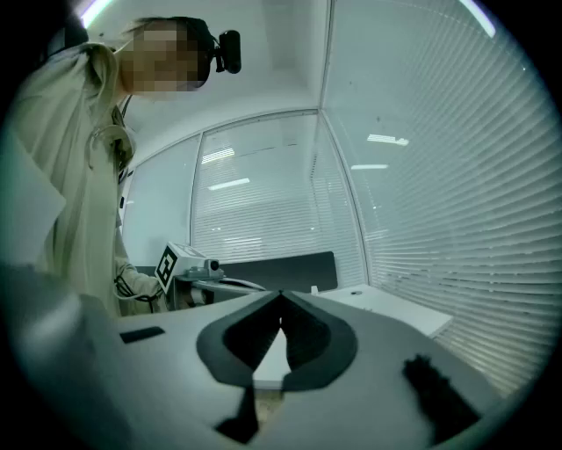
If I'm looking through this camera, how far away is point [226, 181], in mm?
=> roughly 1016 mm
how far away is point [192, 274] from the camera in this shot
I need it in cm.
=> roughly 16.9 cm
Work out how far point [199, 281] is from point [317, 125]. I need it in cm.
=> roughly 147.3 cm
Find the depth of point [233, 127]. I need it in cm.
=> roughly 117.0 cm
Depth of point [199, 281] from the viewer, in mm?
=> roughly 168 mm
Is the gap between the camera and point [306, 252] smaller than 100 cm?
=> yes
